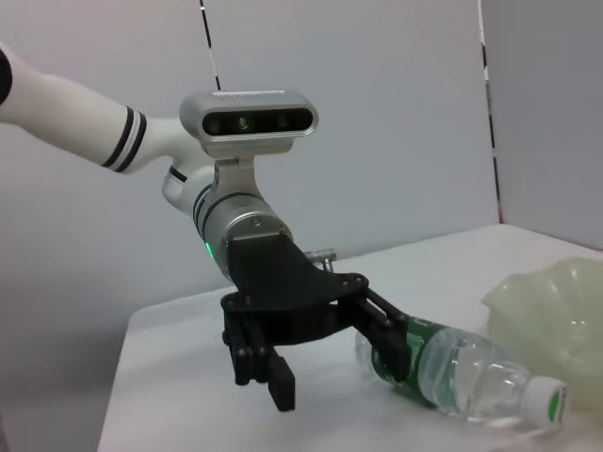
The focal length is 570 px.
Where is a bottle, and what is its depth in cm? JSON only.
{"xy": [464, 374], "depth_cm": 40.8}
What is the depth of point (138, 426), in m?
0.502
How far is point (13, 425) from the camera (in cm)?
84.6
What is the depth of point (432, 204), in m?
0.918
